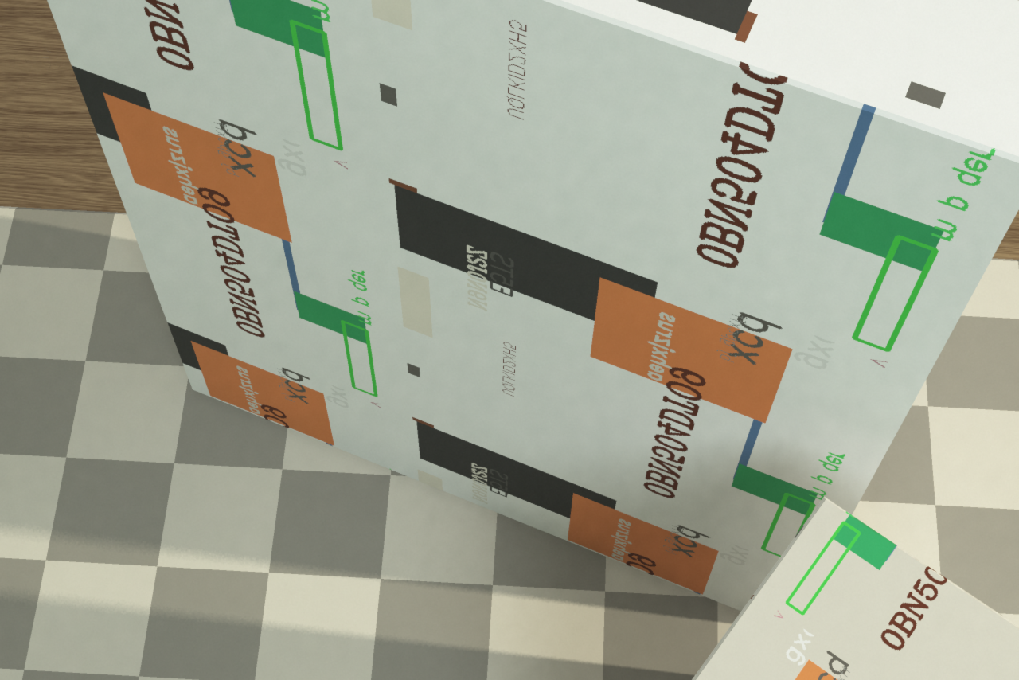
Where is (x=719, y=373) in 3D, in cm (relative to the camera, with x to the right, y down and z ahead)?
(5.3, 0.9, 40.6)

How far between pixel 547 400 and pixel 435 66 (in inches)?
5.65

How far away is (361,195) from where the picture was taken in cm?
40.4

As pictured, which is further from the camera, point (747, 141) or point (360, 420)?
point (360, 420)

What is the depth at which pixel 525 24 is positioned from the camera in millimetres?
318

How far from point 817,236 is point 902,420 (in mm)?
71

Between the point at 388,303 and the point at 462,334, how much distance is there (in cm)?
2.3

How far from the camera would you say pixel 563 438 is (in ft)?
1.571

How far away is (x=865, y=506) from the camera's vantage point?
558 millimetres

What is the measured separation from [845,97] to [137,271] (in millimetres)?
362

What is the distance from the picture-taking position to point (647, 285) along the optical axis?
1.258 ft

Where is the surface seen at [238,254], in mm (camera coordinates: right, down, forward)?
(-78, -25, 463)

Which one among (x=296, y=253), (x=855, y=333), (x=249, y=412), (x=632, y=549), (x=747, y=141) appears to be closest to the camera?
(x=747, y=141)

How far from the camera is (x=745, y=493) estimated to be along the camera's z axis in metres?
0.459

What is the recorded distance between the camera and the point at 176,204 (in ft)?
1.481

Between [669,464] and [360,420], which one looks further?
[360,420]

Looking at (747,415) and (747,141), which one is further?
(747,415)

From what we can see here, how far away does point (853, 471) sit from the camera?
1.382 feet

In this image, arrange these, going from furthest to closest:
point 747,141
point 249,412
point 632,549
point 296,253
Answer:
point 249,412, point 632,549, point 296,253, point 747,141

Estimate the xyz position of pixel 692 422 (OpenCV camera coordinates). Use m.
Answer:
(0.050, 0.022, 0.435)

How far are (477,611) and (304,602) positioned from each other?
5.8cm

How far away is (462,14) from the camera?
0.323 meters

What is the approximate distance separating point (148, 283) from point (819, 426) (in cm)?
28.7
